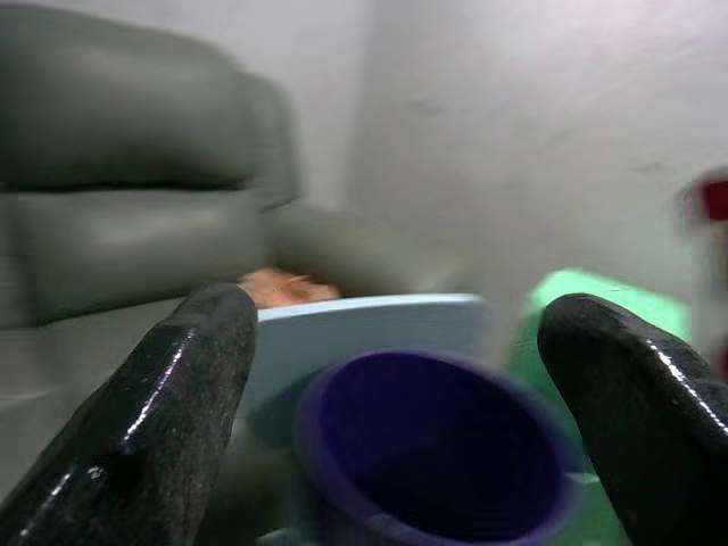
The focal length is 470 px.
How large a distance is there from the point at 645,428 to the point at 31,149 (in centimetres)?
105.7

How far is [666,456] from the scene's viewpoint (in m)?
0.065

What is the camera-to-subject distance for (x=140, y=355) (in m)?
0.067

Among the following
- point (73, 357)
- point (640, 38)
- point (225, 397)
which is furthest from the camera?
point (640, 38)

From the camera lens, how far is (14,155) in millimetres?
837

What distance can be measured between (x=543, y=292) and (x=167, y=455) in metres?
0.867

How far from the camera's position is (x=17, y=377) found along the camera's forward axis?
751 mm

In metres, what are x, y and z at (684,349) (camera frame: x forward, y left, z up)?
(0.070, -0.049, -0.011)

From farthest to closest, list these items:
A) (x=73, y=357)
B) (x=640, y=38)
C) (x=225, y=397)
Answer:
(x=640, y=38), (x=73, y=357), (x=225, y=397)

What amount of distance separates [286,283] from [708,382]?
96.8 centimetres

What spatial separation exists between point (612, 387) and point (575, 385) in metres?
0.012

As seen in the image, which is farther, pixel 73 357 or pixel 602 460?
pixel 73 357

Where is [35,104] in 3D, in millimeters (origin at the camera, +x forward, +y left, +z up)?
(840, 616, 318)

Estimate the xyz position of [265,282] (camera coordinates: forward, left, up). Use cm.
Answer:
(100.8, 22.6, -1.6)

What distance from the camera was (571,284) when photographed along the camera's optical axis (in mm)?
916

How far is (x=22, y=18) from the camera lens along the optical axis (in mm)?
856

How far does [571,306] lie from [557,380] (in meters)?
0.016

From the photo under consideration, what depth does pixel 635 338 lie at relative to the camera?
0.074 meters

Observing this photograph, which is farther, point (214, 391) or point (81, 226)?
point (81, 226)

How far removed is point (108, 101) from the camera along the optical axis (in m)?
0.892

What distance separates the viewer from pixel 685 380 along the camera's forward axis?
0.065 meters

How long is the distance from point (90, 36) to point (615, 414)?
1131 millimetres

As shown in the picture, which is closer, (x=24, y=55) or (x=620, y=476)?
(x=620, y=476)
